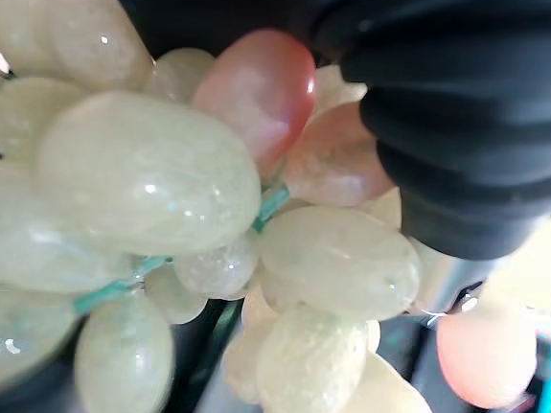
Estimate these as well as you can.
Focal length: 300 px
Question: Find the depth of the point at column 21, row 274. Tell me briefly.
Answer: 6.0 cm.

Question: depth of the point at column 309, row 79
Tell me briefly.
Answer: 7.1 cm, roughly.

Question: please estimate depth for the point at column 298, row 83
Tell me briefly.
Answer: 7.0 cm, roughly.

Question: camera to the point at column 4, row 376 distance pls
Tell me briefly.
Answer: Maybe 6.4 cm.

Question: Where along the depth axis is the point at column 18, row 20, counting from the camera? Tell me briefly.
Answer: 6.8 cm.

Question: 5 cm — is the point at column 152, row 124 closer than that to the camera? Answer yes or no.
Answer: no

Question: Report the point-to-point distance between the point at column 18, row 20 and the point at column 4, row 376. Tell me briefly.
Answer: I get 7.7 cm.

